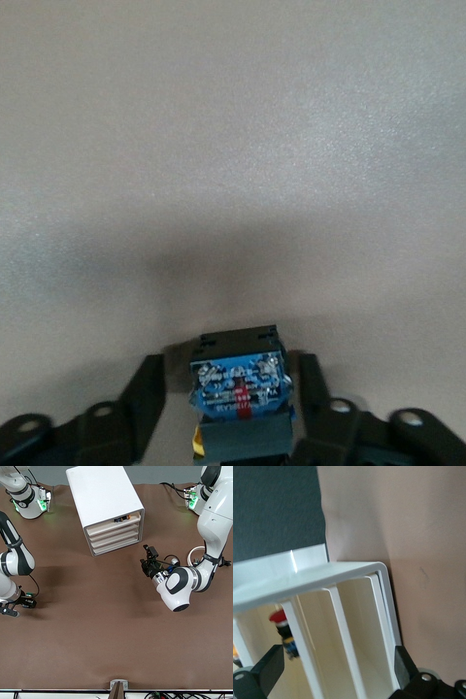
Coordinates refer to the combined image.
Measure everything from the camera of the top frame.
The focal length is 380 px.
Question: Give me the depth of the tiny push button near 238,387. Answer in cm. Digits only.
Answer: 13.0

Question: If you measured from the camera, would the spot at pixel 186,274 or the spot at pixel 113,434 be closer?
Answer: spot at pixel 113,434

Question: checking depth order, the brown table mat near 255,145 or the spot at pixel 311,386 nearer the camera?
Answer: spot at pixel 311,386

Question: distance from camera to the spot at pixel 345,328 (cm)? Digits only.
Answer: 15.3

